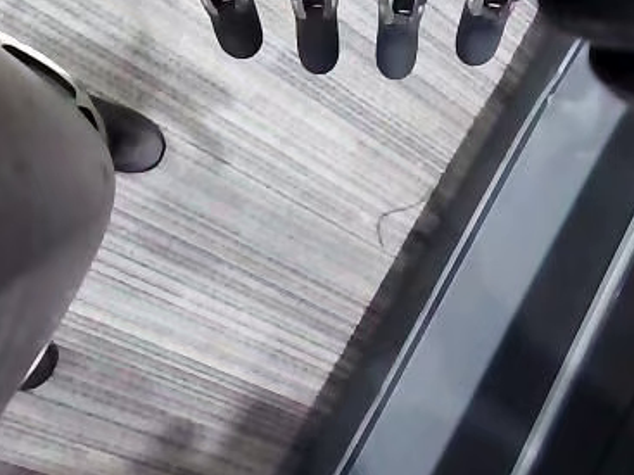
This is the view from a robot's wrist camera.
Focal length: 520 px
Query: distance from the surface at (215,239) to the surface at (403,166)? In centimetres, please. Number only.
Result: 23
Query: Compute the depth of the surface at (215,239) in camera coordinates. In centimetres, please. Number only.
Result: 59
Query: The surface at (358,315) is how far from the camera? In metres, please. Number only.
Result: 0.64
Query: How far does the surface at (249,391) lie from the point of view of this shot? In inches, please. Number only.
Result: 25
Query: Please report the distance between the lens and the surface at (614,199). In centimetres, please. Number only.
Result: 54
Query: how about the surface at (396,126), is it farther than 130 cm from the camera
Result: no
